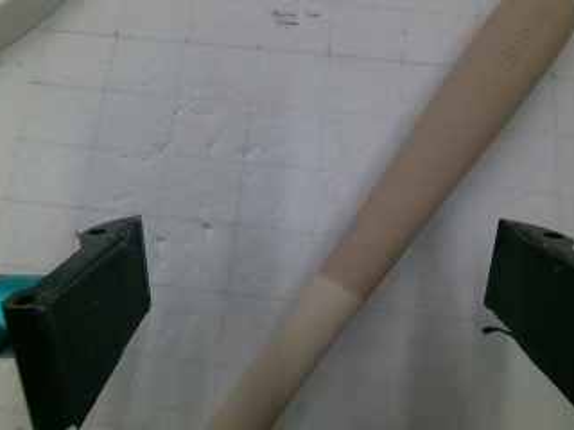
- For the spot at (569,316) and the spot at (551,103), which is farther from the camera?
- the spot at (551,103)
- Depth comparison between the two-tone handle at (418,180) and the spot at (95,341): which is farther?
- the two-tone handle at (418,180)
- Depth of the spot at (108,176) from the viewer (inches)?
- 4.7 inches
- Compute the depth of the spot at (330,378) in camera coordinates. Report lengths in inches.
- 4.3 inches
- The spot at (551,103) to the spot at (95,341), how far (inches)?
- 5.7 inches
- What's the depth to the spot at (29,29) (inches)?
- 5.0 inches
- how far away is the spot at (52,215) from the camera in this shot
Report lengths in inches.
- 4.6 inches
